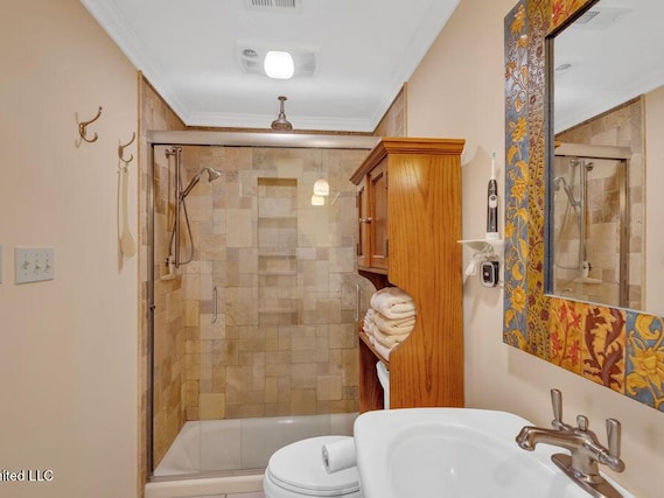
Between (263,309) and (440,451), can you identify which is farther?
(263,309)

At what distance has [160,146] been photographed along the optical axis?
214 centimetres

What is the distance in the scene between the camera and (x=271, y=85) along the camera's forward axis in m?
2.30

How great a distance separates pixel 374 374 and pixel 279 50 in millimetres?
1830

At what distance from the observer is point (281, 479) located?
143cm

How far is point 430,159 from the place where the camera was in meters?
1.34

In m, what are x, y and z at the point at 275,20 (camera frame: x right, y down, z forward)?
(-0.27, -1.08, 1.68)

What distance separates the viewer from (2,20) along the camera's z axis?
1.00 metres

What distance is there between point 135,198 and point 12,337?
1022 millimetres

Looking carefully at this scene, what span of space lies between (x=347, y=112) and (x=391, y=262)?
185 cm

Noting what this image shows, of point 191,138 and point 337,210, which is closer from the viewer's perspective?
point 191,138

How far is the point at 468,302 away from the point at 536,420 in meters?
0.45

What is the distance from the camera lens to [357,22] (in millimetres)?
1700

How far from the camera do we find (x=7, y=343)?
1022 millimetres

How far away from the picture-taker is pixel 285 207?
8.33ft

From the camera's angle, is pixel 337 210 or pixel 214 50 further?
pixel 337 210

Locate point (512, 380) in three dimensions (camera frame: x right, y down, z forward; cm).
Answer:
(55, 40, 111)

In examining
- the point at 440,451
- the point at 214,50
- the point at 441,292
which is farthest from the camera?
the point at 214,50

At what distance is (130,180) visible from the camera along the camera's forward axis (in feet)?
6.04

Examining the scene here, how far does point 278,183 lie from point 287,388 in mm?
1463

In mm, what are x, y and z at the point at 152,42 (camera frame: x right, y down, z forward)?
(-931, -1070, 1823)

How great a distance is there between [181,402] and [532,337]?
2.33m

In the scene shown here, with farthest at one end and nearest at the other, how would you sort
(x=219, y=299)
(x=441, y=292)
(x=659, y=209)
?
(x=219, y=299) → (x=441, y=292) → (x=659, y=209)
